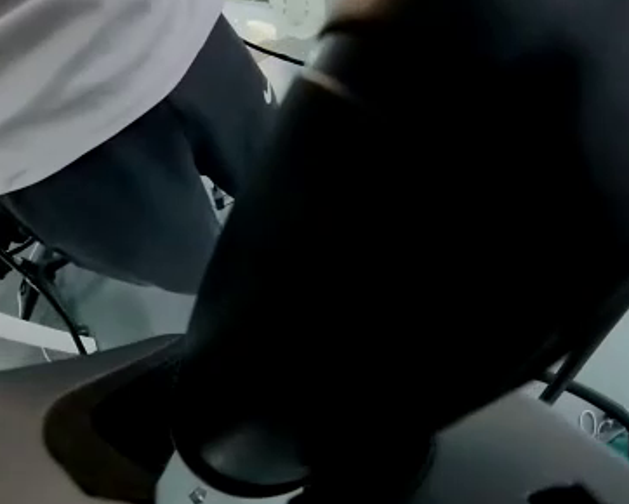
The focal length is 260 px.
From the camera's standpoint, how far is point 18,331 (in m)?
0.462

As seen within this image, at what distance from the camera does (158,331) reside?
2.756ft

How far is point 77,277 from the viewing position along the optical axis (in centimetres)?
90.1

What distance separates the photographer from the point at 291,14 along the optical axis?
7.404 ft

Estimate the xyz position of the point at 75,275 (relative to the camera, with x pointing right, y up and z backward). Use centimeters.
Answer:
(-108.5, -15.4, -90.5)

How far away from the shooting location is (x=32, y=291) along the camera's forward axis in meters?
0.711

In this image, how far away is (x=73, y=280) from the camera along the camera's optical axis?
0.892 m

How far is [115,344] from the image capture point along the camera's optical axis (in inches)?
31.64

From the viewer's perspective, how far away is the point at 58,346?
2.023 ft

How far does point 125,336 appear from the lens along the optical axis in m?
0.820
